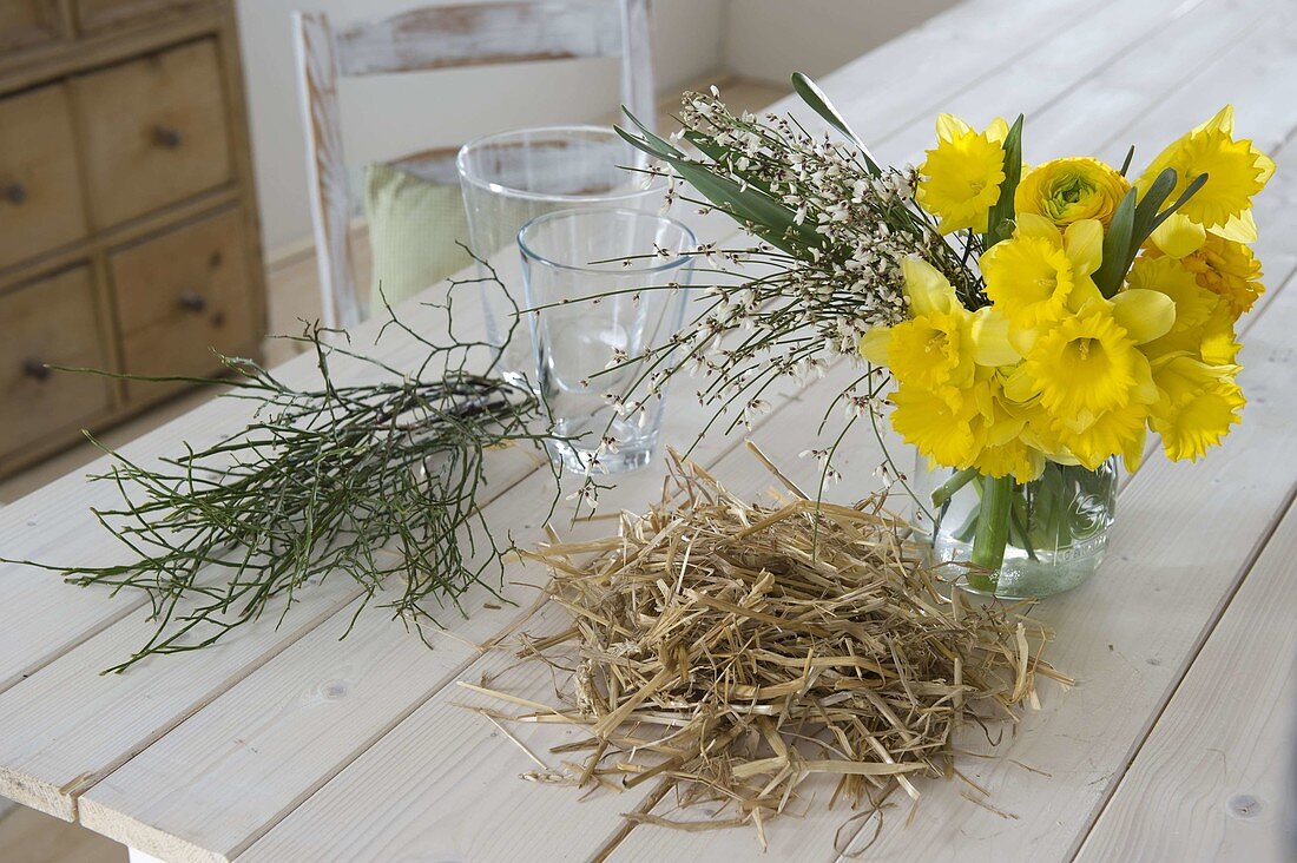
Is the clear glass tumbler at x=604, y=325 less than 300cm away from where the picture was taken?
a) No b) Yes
b
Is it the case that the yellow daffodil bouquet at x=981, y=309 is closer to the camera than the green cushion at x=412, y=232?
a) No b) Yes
b
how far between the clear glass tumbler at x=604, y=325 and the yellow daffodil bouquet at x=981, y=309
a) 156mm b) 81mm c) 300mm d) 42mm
c
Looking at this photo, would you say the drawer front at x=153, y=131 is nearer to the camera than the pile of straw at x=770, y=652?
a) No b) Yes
a
